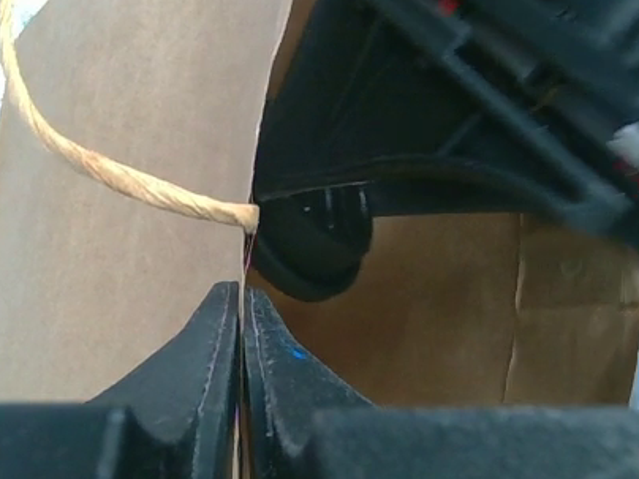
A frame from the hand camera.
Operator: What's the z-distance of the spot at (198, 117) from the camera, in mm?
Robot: 158 millimetres
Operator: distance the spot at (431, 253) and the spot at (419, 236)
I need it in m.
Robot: 0.010 metres
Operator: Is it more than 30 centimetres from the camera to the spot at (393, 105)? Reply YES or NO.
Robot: NO
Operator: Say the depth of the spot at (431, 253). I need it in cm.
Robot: 30.6 centimetres
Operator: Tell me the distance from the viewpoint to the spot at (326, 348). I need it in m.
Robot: 0.318 metres
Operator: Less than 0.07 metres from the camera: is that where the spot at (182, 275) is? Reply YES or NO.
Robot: NO
